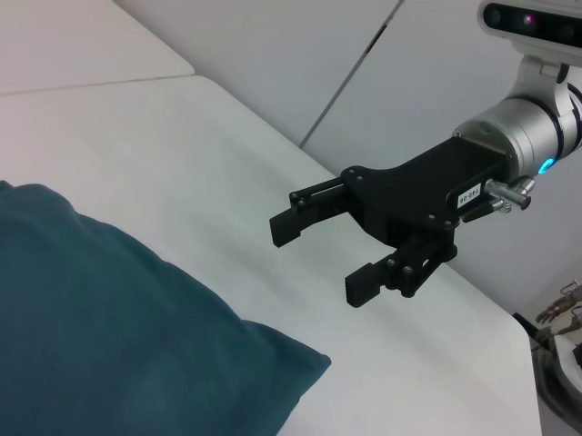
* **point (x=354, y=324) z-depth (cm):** 52
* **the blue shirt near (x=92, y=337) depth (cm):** 34
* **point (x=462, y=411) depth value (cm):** 51
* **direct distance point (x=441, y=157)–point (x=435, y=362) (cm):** 27
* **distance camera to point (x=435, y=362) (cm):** 55
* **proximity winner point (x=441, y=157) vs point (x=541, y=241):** point (x=441, y=157)
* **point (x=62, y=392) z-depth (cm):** 30
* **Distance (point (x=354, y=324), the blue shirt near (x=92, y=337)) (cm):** 26
